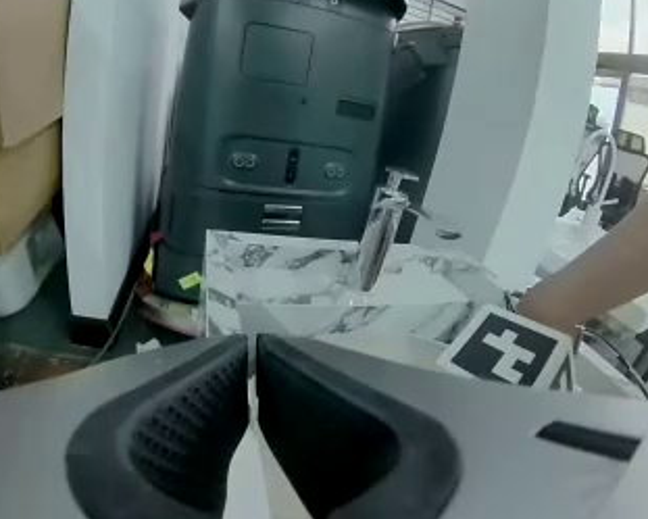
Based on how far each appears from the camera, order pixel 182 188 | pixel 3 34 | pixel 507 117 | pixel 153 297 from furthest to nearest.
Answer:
pixel 153 297
pixel 182 188
pixel 507 117
pixel 3 34

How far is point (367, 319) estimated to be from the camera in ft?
1.516

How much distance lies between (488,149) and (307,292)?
525mm

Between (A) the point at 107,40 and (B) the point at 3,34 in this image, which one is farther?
(A) the point at 107,40

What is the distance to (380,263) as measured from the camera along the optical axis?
460 millimetres

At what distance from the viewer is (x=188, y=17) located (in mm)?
580

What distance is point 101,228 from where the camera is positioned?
0.592 meters

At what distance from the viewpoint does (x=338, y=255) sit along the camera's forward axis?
0.491m

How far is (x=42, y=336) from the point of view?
0.688m

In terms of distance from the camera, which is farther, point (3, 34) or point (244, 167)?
point (244, 167)

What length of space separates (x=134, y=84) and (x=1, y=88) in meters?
0.442

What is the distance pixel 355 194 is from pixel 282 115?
1.016ft

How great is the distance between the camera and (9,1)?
19.6 cm

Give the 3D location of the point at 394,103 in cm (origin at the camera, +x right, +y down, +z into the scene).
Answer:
(28.2, -56.1, 108.2)

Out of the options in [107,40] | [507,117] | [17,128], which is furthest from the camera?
[507,117]

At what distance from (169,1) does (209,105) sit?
2.195ft

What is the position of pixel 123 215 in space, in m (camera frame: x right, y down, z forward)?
(-0.550, -0.102, 0.757)

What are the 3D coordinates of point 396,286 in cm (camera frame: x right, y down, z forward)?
(11.4, 4.4, 51.3)

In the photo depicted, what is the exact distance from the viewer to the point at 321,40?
0.627 m

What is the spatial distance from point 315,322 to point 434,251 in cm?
27.3

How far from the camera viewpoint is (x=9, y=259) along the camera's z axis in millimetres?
632

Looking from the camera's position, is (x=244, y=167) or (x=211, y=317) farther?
(x=244, y=167)

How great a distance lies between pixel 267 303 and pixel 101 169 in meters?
0.470
